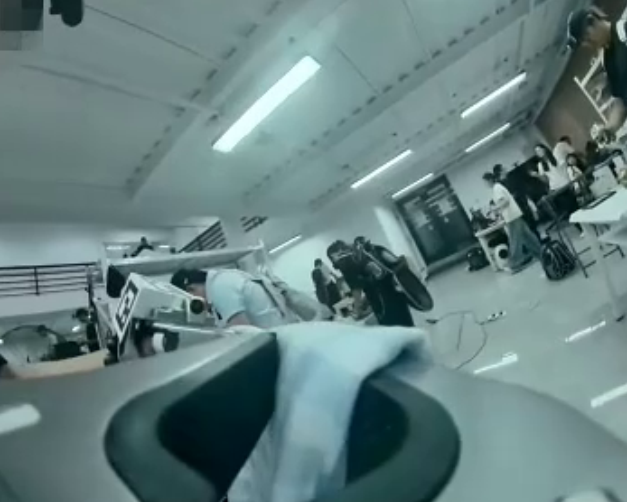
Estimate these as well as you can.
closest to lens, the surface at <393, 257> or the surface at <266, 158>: surface at <393, 257>
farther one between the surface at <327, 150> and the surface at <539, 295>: surface at <327, 150>
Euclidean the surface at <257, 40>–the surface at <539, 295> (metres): 3.62
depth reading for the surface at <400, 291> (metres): 2.29
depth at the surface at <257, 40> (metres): 1.52
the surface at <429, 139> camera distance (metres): 4.44
